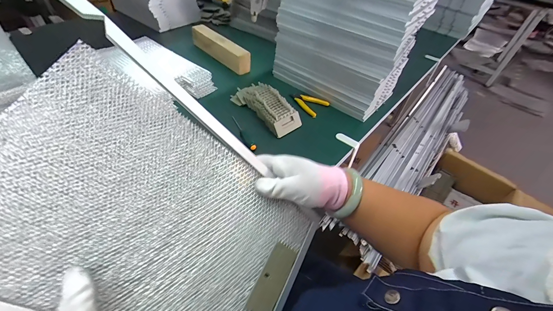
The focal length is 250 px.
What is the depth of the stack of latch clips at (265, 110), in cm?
69.3
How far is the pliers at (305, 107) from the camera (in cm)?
75.5
